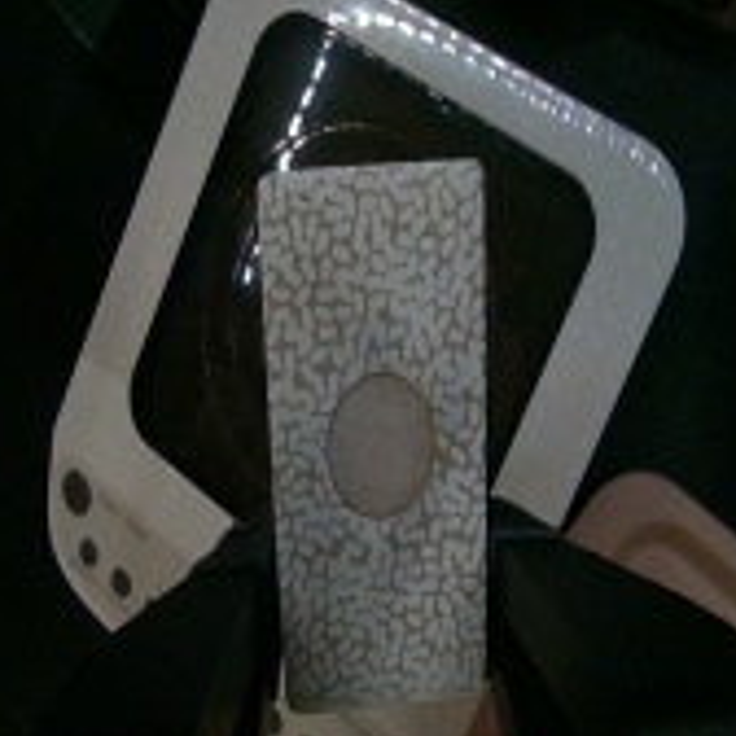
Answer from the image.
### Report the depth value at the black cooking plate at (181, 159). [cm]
23.6 cm

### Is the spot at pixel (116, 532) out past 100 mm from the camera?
yes

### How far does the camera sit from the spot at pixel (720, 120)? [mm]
232 mm

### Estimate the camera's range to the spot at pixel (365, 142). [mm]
226 mm

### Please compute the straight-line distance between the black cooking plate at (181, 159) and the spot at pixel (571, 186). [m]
0.127 m

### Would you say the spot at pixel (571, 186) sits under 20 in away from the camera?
yes

